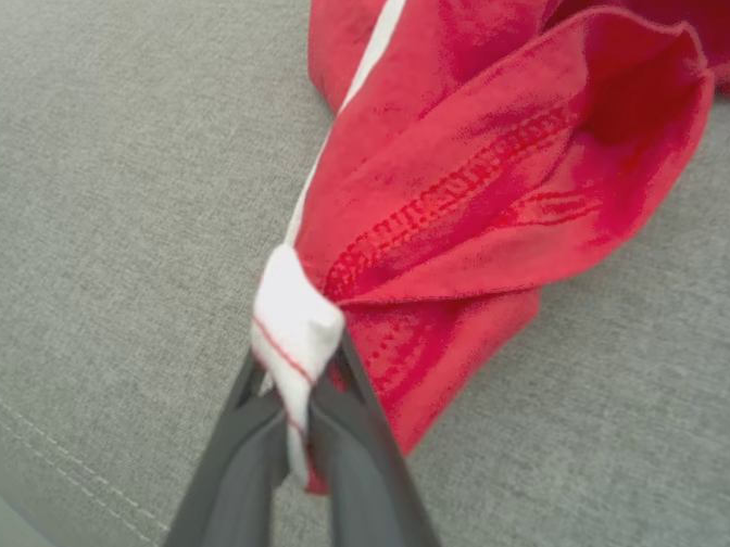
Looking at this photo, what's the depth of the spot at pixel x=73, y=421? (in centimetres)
The depth is 15.4 cm.
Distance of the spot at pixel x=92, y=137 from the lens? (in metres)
About 0.219 m from the camera.
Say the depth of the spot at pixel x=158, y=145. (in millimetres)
It's about 207 mm away.
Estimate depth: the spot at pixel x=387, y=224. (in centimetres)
Depth: 10.4 cm.
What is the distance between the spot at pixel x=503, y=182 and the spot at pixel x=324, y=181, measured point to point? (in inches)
Roughly 1.4 in.
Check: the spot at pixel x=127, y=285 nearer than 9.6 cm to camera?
Nope
